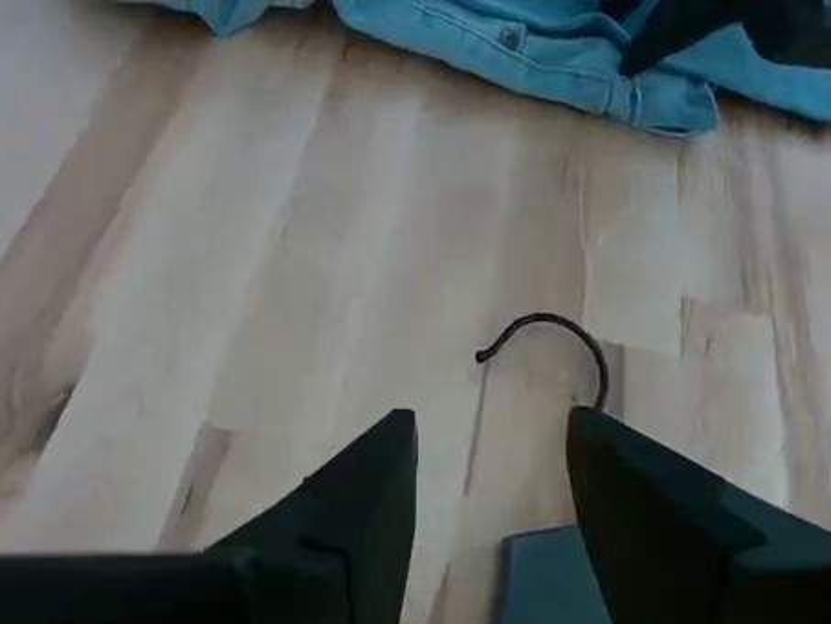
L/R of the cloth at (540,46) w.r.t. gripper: Right.
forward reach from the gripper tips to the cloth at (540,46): 20.7 cm.
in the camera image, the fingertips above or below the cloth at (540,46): Below.
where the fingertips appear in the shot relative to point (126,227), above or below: Below.
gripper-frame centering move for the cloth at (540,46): 3.3 cm right and 8.8 cm up.
